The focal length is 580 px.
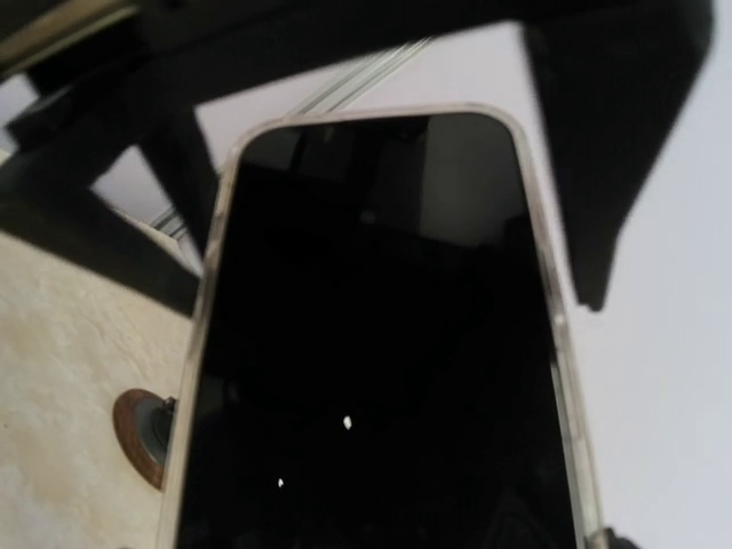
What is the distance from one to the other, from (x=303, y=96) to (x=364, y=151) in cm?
64.6

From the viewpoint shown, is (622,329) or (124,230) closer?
(124,230)

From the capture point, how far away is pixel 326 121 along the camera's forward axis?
5.89 inches

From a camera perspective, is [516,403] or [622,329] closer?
[516,403]

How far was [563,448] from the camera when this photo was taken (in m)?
0.094

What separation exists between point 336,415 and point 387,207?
0.049 meters

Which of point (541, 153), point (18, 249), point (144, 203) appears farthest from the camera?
point (144, 203)

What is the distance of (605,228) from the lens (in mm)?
86

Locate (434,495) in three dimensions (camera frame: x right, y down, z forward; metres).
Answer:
(0.012, 0.037, 0.093)

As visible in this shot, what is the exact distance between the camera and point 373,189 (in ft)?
0.441

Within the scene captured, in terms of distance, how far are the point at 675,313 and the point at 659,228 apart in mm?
100

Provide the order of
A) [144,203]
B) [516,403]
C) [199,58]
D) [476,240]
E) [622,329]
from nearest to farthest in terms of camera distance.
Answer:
[199,58], [516,403], [476,240], [622,329], [144,203]

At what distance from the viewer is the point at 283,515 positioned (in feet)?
0.312

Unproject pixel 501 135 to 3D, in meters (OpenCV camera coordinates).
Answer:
(0.034, -0.034, 0.138)

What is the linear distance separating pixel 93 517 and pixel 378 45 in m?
0.336

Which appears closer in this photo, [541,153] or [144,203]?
[541,153]

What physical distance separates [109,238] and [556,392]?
0.098 meters

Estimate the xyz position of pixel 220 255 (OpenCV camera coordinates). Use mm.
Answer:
(-32, -4, 129)

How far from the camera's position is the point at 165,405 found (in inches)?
17.60

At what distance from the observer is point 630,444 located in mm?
577

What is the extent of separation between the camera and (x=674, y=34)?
53 millimetres

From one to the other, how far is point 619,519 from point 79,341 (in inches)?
21.67

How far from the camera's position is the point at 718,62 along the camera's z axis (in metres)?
0.639
